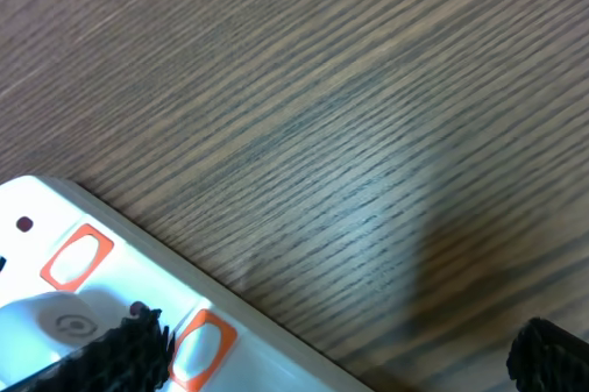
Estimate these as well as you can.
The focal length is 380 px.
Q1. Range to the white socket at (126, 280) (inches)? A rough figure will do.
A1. 5 inches

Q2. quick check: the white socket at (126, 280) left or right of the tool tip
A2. left

